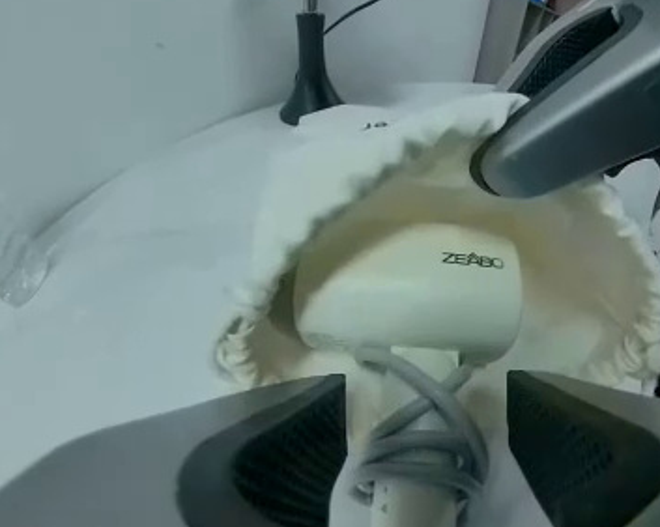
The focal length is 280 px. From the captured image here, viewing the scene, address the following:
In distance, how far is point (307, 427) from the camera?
0.078 metres

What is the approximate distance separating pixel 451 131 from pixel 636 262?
0.096 metres

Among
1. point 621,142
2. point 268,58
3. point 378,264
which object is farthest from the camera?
point 268,58

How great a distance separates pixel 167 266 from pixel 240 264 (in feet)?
0.212

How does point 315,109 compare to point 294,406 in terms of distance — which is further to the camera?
point 315,109

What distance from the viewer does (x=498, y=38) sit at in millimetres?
699

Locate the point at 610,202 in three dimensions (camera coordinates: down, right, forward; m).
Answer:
(-0.022, 0.104, 0.070)

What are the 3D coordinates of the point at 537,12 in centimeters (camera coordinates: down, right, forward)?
(-106.5, 76.3, 68.3)

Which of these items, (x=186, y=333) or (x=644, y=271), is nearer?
(x=644, y=271)

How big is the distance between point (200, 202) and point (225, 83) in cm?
21.1

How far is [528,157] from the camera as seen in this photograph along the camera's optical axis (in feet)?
0.232

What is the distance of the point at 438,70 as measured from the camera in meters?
0.676

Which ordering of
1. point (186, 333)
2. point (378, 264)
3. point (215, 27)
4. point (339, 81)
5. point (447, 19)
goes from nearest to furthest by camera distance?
point (378, 264) < point (186, 333) < point (215, 27) < point (339, 81) < point (447, 19)

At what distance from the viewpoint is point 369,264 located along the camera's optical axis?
0.120 metres

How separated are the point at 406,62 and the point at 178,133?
53.4 centimetres

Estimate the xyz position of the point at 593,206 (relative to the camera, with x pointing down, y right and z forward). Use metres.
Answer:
(-0.022, 0.100, 0.076)

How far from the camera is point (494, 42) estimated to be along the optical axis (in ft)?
2.353

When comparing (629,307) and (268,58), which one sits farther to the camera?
(268,58)

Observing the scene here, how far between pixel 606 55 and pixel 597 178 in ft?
0.155

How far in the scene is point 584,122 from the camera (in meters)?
0.052

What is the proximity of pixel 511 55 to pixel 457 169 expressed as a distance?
1.099 metres

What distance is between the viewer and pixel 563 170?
66mm

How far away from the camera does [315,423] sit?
0.082 meters
